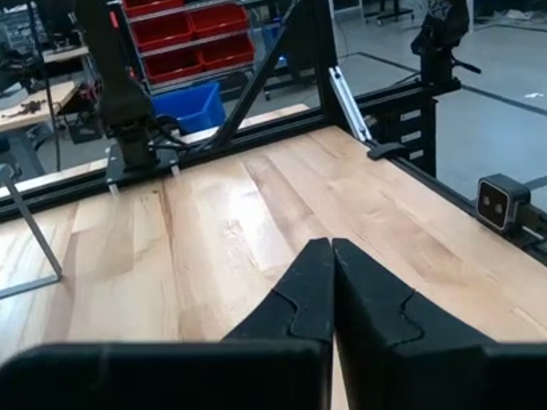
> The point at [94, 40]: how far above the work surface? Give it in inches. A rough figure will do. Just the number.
9
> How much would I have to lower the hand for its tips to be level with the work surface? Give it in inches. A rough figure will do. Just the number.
9
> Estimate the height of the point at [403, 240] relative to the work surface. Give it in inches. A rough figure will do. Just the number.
0
